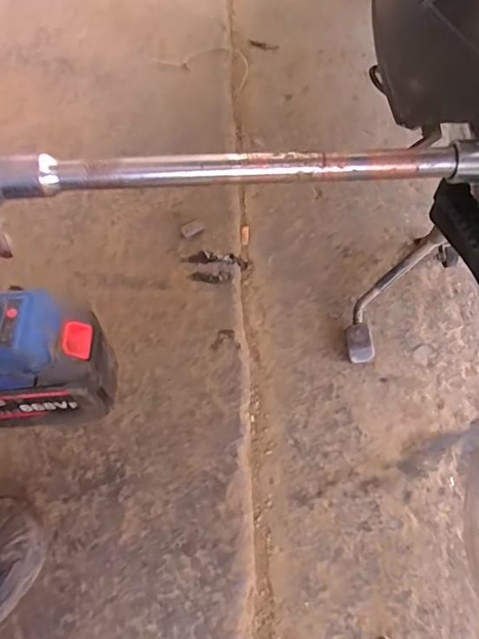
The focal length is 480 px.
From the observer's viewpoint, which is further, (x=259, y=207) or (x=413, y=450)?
(x=259, y=207)

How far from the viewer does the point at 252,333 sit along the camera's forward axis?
63.9 centimetres

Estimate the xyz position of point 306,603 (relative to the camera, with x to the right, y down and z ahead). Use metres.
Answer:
(0.072, 0.296, 0.501)

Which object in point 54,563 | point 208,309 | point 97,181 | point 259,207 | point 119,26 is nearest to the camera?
point 97,181

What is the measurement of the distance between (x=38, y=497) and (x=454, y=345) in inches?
20.59

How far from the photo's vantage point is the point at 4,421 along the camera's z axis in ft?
1.449

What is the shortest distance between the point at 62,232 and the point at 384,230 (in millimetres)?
467

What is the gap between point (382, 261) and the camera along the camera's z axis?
2.201 ft

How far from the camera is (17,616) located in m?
0.497

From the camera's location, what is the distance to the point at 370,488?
0.538 m

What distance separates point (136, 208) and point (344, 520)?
51.1cm

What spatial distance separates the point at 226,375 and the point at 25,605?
0.997 ft

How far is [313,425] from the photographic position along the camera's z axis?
57.9cm

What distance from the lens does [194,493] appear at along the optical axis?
0.536 m

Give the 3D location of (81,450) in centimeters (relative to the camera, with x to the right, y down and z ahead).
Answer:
(-17.6, 14.8, 56.8)

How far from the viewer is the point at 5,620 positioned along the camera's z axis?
496mm

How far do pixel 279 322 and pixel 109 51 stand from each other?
618 millimetres

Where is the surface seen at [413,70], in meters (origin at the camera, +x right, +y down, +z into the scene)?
(0.107, -0.152, 0.284)

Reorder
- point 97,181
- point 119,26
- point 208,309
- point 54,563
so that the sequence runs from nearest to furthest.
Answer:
point 97,181
point 54,563
point 208,309
point 119,26

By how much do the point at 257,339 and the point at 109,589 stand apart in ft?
1.047

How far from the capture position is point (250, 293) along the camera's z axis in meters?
0.667

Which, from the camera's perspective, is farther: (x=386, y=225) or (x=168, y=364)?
(x=386, y=225)

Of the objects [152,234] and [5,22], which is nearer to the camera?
[152,234]
